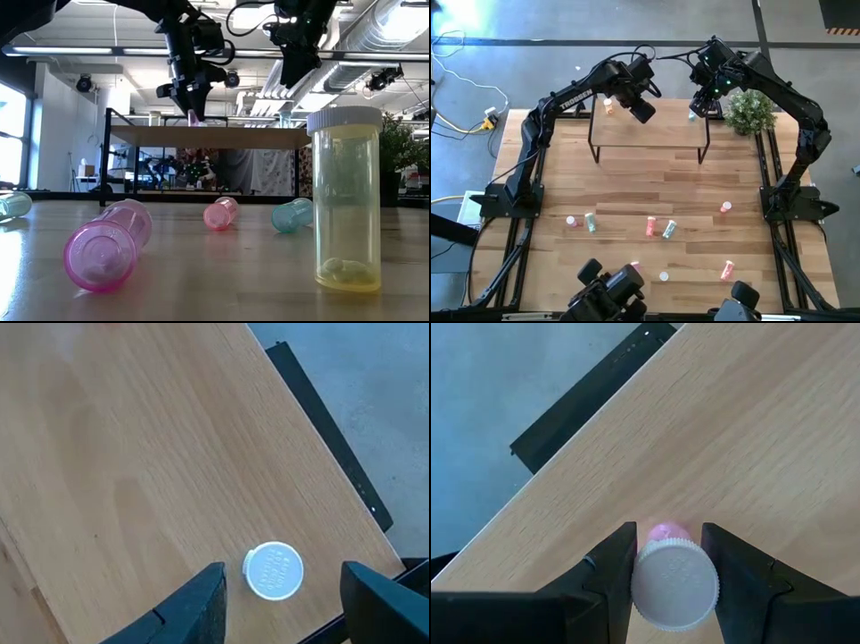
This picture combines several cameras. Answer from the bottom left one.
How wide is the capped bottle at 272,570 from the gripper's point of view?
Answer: 2.6 cm.
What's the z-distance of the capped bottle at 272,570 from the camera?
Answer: 16.6 cm.
